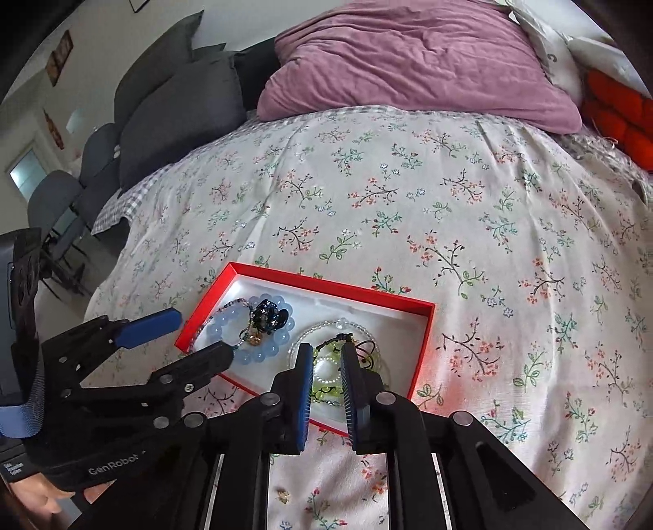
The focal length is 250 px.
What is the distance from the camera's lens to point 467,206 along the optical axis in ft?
0.800

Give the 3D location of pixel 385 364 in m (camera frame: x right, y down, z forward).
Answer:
(0.037, 0.049, 0.152)

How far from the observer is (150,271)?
34.8 centimetres

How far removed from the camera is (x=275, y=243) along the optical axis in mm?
288

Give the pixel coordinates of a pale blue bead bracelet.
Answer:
(265,356)

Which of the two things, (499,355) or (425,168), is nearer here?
(499,355)

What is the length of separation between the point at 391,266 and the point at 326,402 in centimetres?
14.1

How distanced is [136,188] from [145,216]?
0.261m

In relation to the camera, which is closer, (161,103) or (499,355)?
(499,355)

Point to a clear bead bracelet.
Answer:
(327, 324)

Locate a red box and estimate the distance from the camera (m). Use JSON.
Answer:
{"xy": [325, 285], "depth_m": 0.180}

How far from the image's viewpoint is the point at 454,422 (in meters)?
0.061

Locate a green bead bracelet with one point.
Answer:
(329,392)

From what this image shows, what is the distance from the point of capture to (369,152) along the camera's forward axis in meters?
0.310

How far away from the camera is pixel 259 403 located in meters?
0.074

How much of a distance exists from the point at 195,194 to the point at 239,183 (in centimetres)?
12.4

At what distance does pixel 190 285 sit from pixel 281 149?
26.2 cm

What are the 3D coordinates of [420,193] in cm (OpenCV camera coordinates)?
(11.0, -11.1, 27.0)

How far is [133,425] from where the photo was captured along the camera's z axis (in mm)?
65

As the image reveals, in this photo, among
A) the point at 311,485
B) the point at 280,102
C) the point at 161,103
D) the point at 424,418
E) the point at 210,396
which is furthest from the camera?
the point at 161,103

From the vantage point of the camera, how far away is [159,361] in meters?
0.231

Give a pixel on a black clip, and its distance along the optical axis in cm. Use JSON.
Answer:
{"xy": [269, 316], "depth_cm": 17.9}
